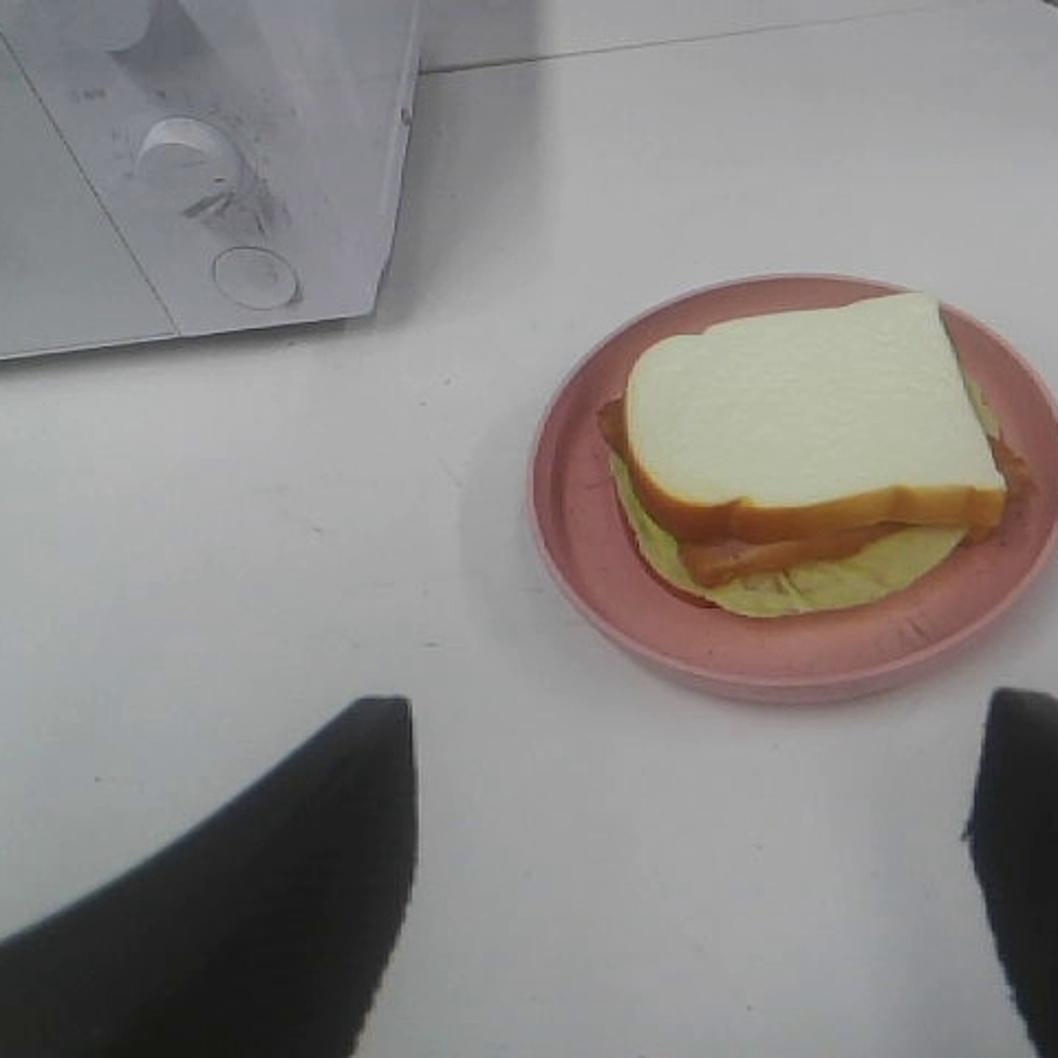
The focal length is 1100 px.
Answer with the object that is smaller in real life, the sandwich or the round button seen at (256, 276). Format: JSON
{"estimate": "round button"}
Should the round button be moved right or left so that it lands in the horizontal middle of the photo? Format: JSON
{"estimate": "right"}
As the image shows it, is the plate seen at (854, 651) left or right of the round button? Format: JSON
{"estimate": "right"}
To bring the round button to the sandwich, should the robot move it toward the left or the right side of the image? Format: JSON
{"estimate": "right"}
